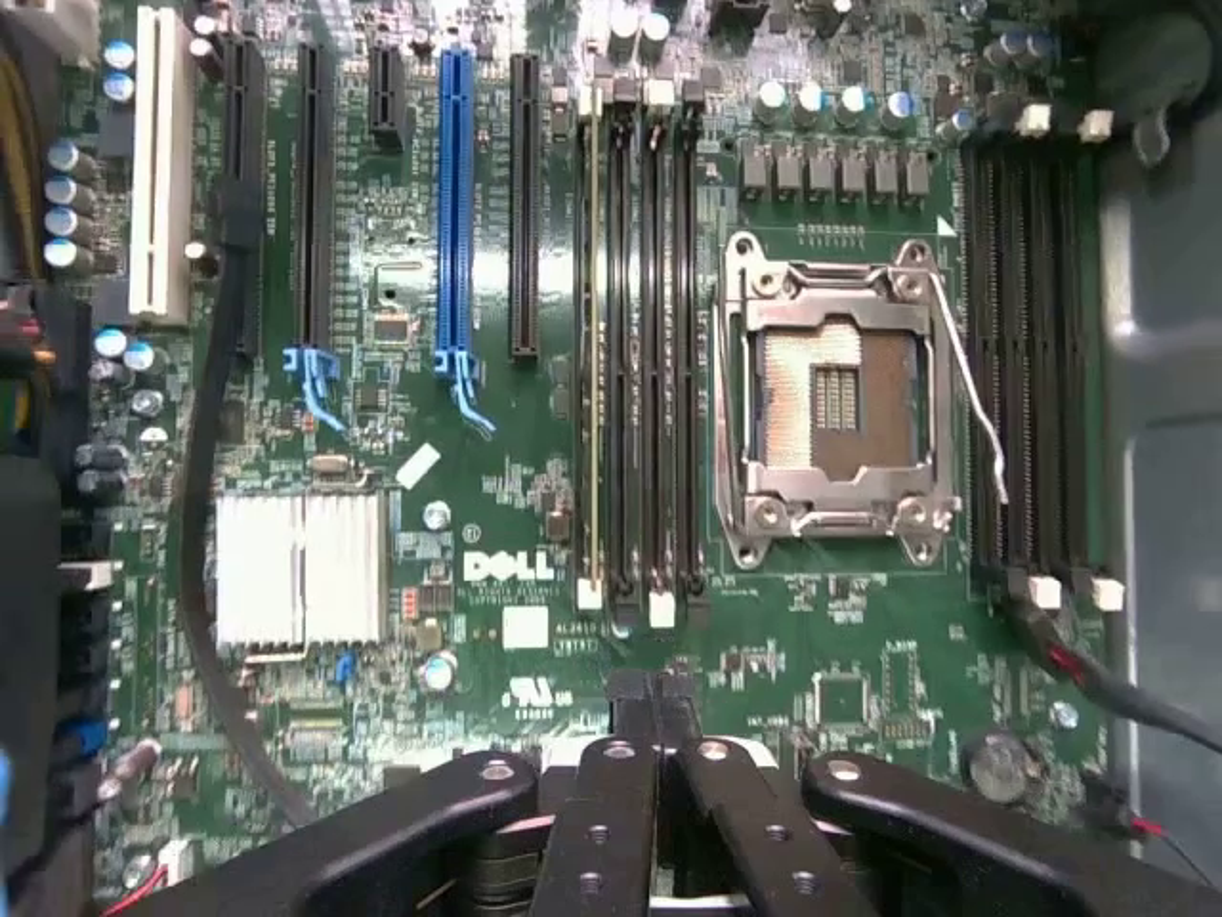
Input: How wide does the hand have to open to take the heatsink near (302, 554), in inches? No need to be exact.
Output: Around 2 inches across.
Input: Estimate the real-world distance between the heatsink near (302, 554) and the CPU socket near (833, 396). In inches, please. No need to be exact.
Output: Straight line: 6 inches.
